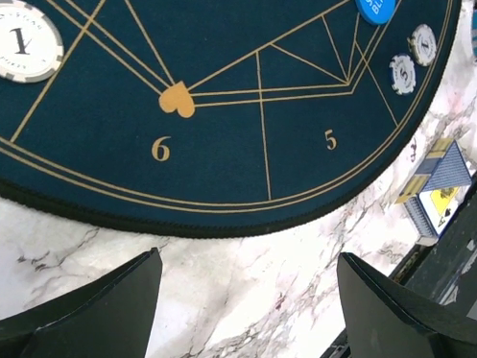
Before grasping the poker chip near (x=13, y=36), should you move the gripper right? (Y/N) N
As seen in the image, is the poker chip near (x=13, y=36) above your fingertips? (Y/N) Y
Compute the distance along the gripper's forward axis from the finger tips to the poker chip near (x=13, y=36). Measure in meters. 0.107
